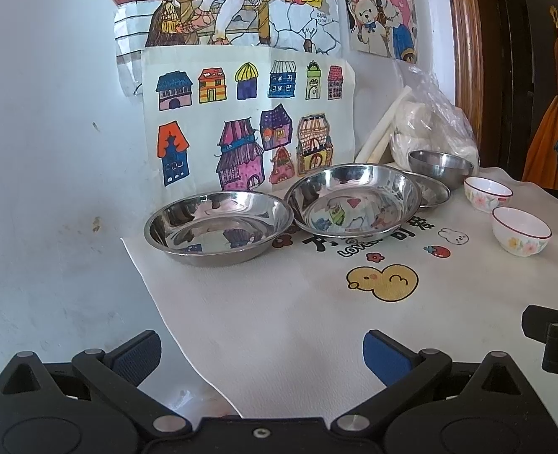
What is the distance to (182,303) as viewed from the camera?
0.839 feet

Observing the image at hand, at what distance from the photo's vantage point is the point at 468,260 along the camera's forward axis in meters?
0.299

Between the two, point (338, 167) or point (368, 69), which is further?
point (368, 69)

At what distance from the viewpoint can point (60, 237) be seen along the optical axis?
32.2 cm

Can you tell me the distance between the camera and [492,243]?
1.087ft

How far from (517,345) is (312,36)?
50.1cm

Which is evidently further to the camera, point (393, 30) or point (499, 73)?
point (499, 73)

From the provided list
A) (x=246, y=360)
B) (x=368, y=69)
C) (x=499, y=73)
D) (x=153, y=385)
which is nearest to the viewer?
(x=246, y=360)

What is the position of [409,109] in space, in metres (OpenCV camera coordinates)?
(0.259, -0.236, 0.552)

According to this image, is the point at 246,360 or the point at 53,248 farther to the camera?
the point at 53,248

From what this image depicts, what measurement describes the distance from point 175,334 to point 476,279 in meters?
0.286

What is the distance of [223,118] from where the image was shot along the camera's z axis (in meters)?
0.410

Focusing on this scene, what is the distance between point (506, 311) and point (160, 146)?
0.424m

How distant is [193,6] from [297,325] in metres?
0.398

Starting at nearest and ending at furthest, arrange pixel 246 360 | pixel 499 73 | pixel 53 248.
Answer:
pixel 246 360 → pixel 53 248 → pixel 499 73

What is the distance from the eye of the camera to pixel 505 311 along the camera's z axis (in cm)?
22.0

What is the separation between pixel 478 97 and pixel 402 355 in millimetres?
781

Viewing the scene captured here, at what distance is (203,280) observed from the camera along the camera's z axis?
284mm

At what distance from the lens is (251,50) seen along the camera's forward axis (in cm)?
39.5

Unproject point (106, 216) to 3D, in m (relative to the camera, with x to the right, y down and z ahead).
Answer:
(-0.217, -0.017, 0.353)

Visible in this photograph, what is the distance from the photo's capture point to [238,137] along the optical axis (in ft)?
1.429

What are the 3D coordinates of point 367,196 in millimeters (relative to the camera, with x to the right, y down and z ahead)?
(112, -40, 389)

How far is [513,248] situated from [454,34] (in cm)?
61.6
